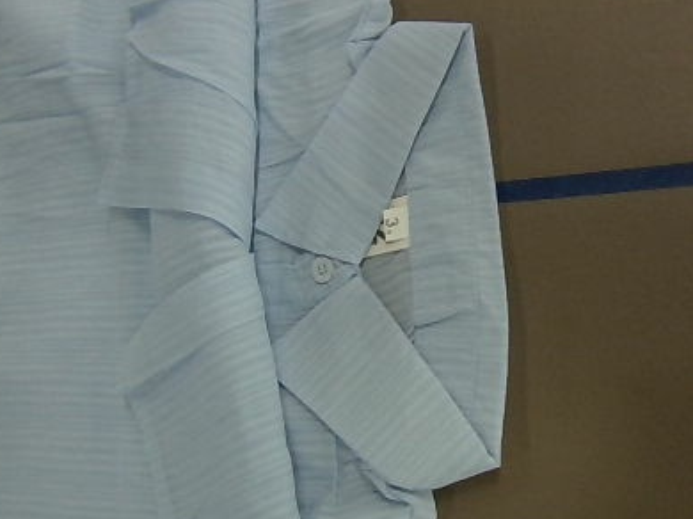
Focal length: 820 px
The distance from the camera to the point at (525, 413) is 34 centimeters.
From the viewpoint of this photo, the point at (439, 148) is 38 centimeters away.
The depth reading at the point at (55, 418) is 43 centimeters.
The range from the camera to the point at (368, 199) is 38 centimeters.
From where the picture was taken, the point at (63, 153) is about 47 centimeters away.
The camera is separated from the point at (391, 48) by 39 centimeters.
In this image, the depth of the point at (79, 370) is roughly 43 centimeters.
